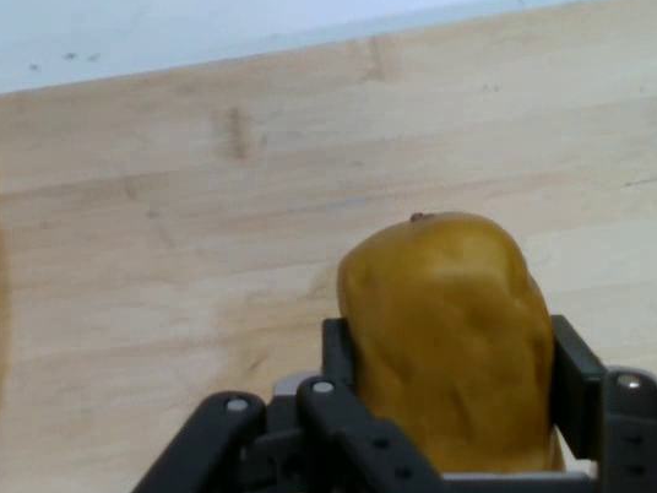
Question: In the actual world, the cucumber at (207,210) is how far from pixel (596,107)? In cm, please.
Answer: I'd need a view that shows the cucumber, and this one doesn't.

Question: Locate the board and estimate the distance from the camera (cm).
Answer: (220,253), 31.4 centimeters

